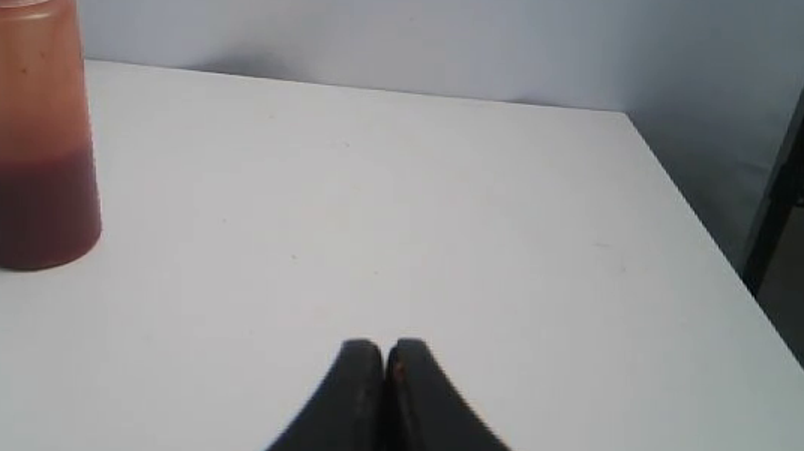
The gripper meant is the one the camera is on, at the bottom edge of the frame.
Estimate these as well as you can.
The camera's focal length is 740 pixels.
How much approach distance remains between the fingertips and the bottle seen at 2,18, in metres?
about 0.274 metres
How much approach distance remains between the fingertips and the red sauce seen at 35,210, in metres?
about 0.292 metres
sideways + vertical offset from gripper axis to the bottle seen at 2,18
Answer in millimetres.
178 millimetres left, 41 millimetres up
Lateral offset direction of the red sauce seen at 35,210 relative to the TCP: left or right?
left
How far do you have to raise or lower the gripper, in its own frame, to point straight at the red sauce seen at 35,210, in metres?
0.063 metres down
